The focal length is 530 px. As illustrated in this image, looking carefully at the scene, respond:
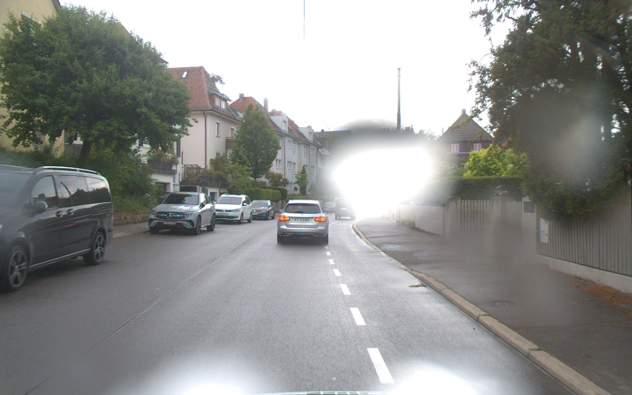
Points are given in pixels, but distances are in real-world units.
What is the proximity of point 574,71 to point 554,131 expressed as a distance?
110 centimetres

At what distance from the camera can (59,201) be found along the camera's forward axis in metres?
9.57

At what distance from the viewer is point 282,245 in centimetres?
1669

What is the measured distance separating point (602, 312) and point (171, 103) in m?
20.5

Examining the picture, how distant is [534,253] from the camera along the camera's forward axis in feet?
36.1

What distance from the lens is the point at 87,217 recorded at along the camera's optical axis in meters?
10.7

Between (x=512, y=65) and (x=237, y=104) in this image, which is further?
(x=237, y=104)

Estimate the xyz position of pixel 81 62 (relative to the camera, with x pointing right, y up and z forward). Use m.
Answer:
(-9.41, 4.94, 20.87)

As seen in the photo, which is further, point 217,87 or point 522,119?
point 217,87

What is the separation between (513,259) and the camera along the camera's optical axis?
1191cm

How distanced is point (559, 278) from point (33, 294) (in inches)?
323

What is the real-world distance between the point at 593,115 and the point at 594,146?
1.90ft

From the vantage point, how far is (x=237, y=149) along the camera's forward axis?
54.8 metres

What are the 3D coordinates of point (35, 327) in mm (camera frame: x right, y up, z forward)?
(-3177, -1407, 5903)

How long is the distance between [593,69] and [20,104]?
22.5 meters

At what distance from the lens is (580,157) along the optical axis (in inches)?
329

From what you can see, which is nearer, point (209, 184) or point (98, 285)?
point (98, 285)

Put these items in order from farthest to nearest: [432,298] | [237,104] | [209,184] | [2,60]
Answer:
[237,104] → [209,184] → [2,60] → [432,298]

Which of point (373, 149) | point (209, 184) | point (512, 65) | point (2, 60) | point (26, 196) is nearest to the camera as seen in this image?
point (26, 196)

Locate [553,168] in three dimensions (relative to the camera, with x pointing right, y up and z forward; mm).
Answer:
(4010, 433, 9192)

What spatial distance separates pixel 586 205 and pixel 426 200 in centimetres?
1821

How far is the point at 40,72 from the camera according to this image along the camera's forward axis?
20297 millimetres

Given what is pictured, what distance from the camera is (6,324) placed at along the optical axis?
19.7ft
